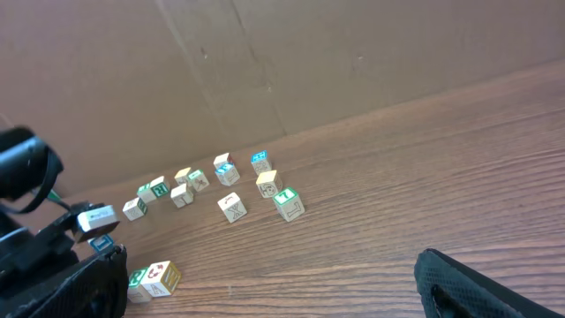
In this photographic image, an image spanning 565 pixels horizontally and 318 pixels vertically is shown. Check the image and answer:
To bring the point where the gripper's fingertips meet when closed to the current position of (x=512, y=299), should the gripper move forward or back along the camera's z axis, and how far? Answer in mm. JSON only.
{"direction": "back", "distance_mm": 32}

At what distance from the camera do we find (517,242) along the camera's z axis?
252 millimetres

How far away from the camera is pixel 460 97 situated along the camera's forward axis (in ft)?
1.654

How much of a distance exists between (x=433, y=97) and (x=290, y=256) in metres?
0.416

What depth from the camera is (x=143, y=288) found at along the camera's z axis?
0.354 m

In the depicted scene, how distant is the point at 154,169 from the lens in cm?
78.0

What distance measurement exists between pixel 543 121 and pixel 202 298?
487 mm

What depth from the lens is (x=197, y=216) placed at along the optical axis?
494mm

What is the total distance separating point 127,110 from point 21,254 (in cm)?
49.9

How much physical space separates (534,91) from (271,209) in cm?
44.2

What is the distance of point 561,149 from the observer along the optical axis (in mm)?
323

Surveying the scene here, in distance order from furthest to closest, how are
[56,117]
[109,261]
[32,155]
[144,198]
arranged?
1. [56,117]
2. [144,198]
3. [32,155]
4. [109,261]

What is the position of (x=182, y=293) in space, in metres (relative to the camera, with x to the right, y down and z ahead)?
(-0.121, 0.168, 0.352)

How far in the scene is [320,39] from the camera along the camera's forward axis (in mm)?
534

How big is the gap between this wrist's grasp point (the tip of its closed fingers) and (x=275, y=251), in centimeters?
27.2

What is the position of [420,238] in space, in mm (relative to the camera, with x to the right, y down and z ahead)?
(145, 83, 293)

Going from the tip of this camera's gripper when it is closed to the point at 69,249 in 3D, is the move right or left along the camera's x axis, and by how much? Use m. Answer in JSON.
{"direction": "left", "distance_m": 0.216}

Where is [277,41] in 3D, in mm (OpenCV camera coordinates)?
(-4, -222, 549)

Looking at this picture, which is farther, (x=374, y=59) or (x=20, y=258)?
(x=374, y=59)

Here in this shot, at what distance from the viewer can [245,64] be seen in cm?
58.3

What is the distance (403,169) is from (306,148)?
201mm

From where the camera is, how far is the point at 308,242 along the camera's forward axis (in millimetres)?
347

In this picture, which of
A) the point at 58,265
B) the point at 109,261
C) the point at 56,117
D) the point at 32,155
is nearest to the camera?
the point at 109,261

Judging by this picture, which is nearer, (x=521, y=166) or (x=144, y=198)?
(x=521, y=166)

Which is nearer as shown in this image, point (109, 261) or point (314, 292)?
point (109, 261)

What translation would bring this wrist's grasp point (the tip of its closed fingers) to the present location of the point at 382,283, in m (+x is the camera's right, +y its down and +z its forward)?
(0.097, 0.083, 0.174)

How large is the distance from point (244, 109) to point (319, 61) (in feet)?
0.624
